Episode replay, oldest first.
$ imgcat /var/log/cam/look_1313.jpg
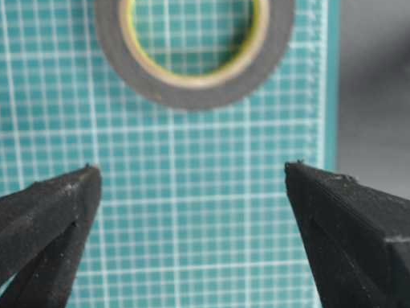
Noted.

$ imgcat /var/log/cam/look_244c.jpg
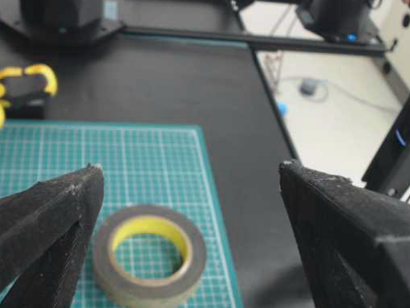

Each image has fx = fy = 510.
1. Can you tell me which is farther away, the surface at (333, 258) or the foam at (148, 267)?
foam at (148, 267)
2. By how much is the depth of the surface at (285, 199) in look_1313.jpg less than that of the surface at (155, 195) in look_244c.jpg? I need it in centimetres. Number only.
25.5
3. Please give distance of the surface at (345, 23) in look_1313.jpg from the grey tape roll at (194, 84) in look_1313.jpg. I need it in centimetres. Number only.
10.7
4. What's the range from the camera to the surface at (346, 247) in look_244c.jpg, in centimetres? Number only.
10.6
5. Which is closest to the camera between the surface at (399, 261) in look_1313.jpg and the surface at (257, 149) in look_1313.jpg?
surface at (399, 261) in look_1313.jpg
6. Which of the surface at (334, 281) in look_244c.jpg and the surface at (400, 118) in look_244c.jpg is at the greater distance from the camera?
surface at (400, 118) in look_244c.jpg
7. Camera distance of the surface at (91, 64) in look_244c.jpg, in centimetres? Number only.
75.8
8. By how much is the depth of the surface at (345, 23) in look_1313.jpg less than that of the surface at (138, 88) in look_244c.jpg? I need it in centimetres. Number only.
41.3
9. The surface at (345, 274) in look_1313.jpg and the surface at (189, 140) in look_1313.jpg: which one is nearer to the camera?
surface at (345, 274) in look_1313.jpg
